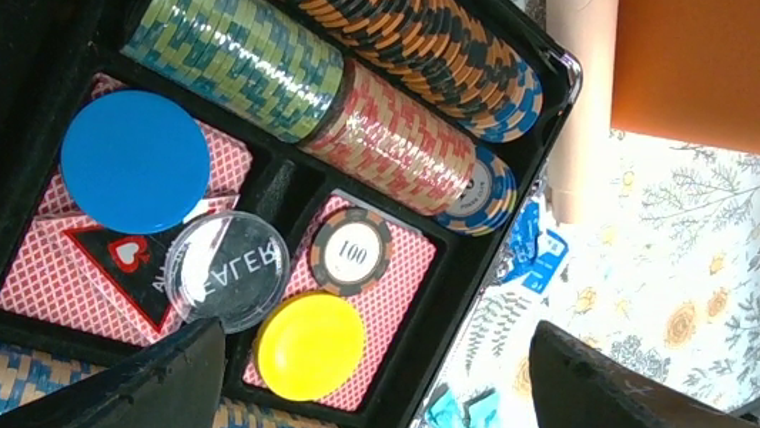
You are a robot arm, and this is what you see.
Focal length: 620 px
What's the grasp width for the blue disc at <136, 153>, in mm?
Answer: 49 mm
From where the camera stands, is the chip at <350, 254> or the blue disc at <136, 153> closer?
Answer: The blue disc
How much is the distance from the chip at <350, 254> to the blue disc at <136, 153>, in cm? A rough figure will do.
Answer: 10 cm
